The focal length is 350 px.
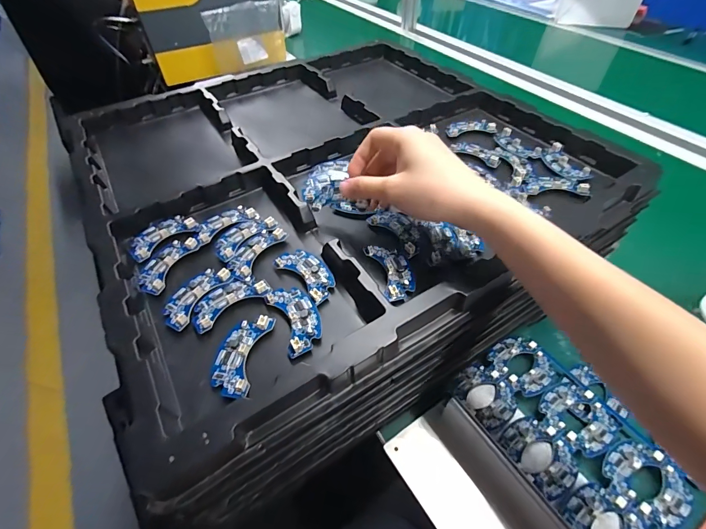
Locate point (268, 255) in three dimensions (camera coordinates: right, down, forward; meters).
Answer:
(-0.079, -0.008, 0.324)

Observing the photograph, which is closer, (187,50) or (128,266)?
(128,266)

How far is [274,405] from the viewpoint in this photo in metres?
0.219

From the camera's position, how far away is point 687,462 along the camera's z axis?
0.191 m

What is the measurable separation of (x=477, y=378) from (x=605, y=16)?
59.89 inches

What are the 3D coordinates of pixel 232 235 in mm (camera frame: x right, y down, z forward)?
(-117, -29, 340)

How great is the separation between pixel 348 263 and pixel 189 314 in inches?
5.33

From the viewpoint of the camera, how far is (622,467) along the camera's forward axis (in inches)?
12.80

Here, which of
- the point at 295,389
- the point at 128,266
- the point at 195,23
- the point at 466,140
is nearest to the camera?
the point at 295,389

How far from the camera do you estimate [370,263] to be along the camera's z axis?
327 mm

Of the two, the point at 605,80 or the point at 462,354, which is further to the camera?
the point at 605,80

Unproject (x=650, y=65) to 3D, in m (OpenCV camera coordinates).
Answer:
(1.043, -0.699, 1.224)

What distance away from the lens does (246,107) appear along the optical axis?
53.5 centimetres

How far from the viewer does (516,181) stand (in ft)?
1.247

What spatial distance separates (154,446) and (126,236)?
22.1 centimetres

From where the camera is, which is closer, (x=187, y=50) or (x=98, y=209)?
(x=98, y=209)

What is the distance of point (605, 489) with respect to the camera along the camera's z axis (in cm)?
31.2

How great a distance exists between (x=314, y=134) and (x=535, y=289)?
1.238ft

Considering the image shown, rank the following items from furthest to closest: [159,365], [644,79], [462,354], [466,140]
[644,79] > [466,140] > [462,354] > [159,365]

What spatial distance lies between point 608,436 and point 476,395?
0.127 m

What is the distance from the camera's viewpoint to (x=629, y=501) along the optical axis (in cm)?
30.3

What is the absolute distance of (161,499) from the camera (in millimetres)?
202

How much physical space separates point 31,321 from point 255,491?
5.368 feet
